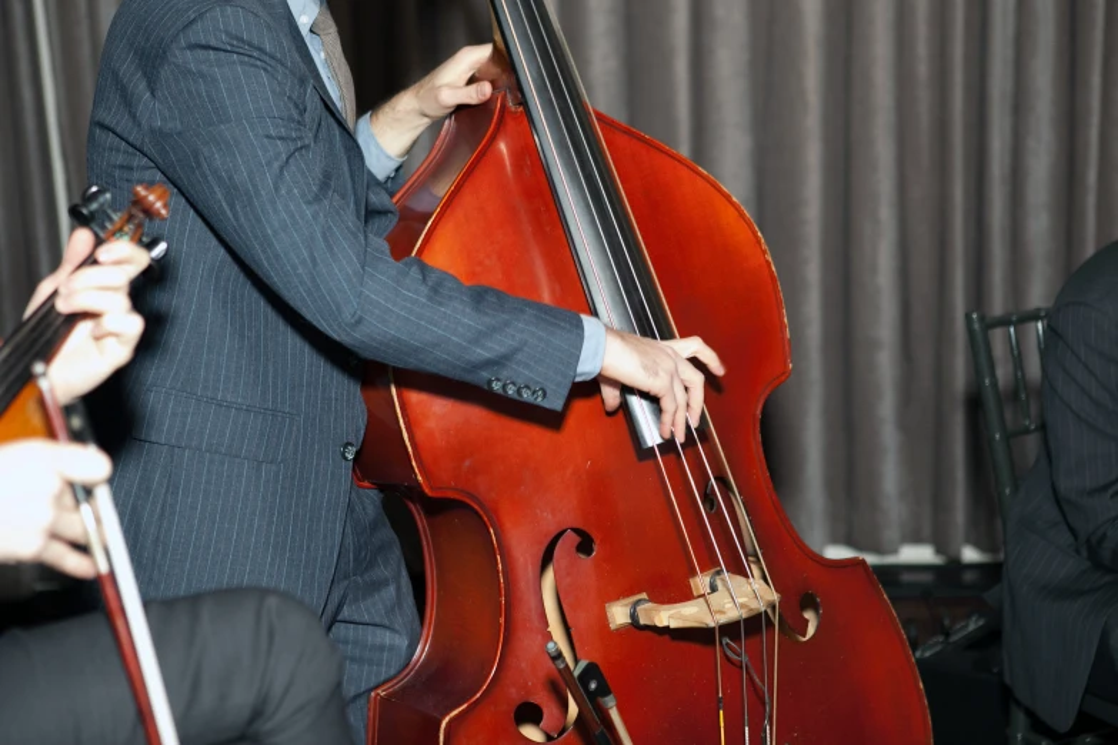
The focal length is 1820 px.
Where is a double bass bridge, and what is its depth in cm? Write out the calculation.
Pixel: (703, 607)
Edge pixels: (607, 618), (773, 591)
Size in pixels = sqrt((773 - 607)^2 + (618 - 591)^2) = 168 px
Real size ≈ 16.2 cm
Distance = focal length * real size / size in pixels = 1820 * 16.2 / 168 = 175.5 cm
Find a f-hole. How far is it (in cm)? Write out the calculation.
Pixel: (559, 634)
Edge pixels: (539, 740), (570, 528)
Size in pixels = sqrt((570 - 539)^2 + (740 - 528)^2) = 214 px
Real size ≈ 20.2 cm
Distance = focal length * real size / size in pixels = 1820 * 20.2 / 214 = 171.8 cm
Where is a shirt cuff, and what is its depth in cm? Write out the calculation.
Pixel: (374, 151)
Edge pixels: (357, 120), (389, 179)
Size in pixels = sqrt((389 - 357)^2 + (179 - 120)^2) = 67 px
Real size ≈ 7.4 cm
Distance = focal length * real size / size in pixels = 1820 * 7.4 / 67 = 201.0 cm
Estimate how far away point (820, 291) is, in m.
2.996
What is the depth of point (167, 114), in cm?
159.3
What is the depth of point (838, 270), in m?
3.009
